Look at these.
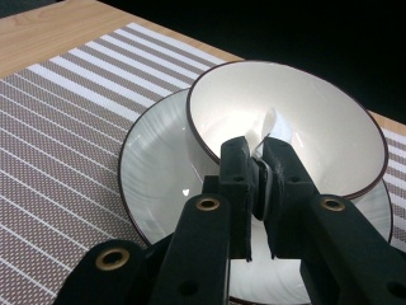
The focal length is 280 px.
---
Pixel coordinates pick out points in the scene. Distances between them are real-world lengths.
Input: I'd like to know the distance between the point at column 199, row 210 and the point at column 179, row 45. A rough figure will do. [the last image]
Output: My estimate is 311 millimeters.
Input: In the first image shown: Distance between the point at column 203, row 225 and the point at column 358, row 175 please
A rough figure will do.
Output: Somewhere around 119 millimeters.
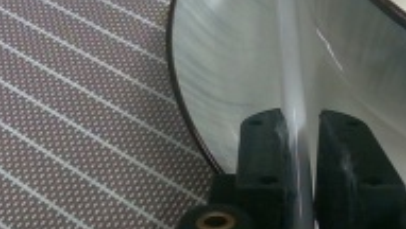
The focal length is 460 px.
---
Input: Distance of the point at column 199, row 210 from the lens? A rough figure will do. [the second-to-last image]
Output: About 69 millimeters.
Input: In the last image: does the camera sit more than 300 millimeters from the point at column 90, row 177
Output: No.
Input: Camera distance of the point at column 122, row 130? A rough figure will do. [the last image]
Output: Maybe 160 millimeters.
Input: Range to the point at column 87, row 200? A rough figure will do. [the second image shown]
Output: The depth is 147 millimeters.
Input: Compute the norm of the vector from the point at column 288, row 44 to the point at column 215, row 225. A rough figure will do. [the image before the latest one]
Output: Around 1124 millimeters, point to point.
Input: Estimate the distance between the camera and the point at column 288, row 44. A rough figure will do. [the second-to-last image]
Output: That's 1044 millimeters.
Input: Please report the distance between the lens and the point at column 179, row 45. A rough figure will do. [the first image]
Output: 342 millimeters or so.
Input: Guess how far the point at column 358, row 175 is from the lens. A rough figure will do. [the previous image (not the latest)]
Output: About 145 millimeters.
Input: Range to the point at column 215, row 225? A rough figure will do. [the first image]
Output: It's about 64 millimeters away.
